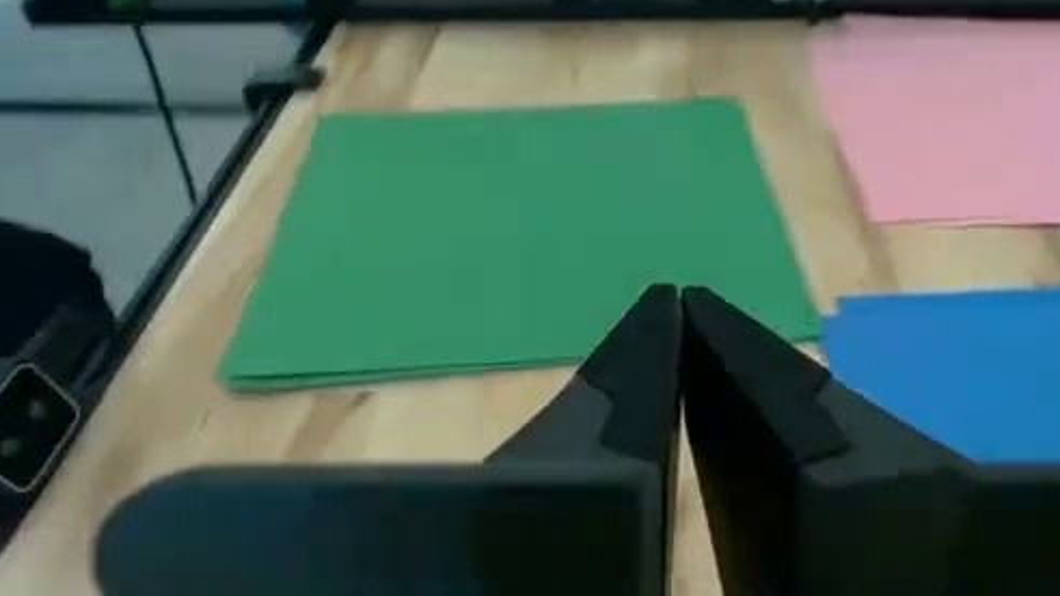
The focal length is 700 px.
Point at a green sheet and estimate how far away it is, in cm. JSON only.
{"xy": [484, 227], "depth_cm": 43.2}
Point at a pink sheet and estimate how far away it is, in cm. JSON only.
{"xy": [1013, 122], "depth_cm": 50.1}
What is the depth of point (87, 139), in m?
1.962
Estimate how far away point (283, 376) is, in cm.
35.4
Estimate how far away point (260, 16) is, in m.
0.656
